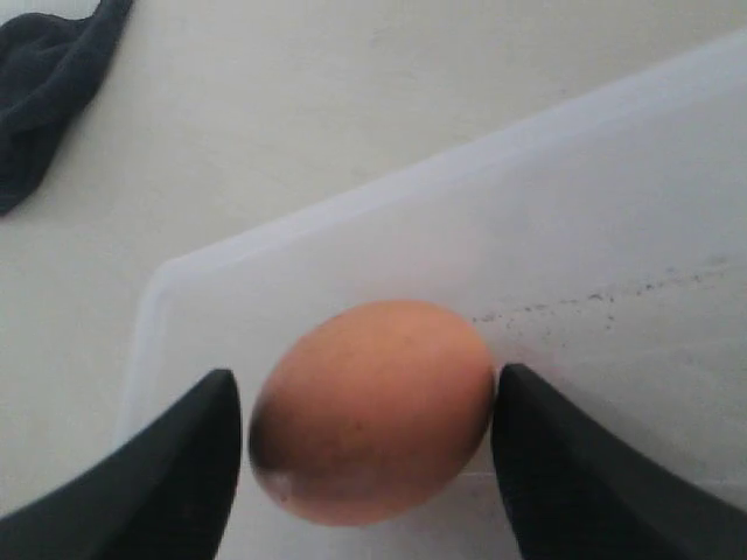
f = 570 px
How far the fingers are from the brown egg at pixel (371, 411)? ~2.0 centimeters
